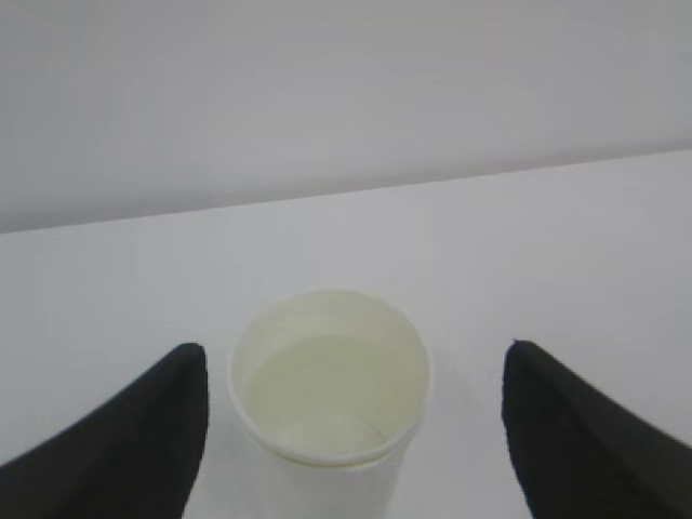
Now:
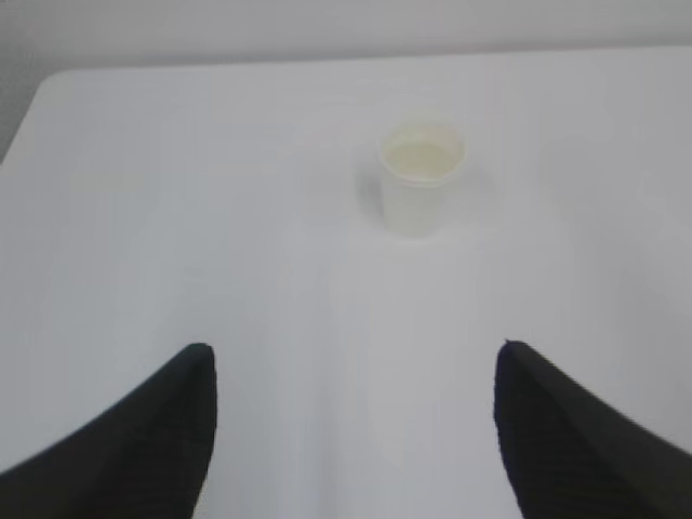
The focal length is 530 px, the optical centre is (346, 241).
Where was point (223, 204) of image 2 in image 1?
out of view
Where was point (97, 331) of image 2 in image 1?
out of view
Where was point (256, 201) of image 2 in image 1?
out of view
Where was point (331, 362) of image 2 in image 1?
out of view
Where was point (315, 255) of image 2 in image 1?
out of view
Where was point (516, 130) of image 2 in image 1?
[467, 305]
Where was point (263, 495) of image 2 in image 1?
out of view
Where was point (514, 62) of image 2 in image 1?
[428, 212]
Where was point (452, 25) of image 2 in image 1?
[334, 174]
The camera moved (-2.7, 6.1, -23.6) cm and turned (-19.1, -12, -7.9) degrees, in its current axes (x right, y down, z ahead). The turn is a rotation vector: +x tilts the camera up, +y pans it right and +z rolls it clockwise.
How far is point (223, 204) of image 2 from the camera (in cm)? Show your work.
In image 1: out of view, so can't triangulate
Depth by eye ≈ 49.4 cm
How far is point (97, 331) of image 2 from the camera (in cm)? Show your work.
In image 1: out of view, so can't triangulate
Depth by eye ≈ 41.8 cm
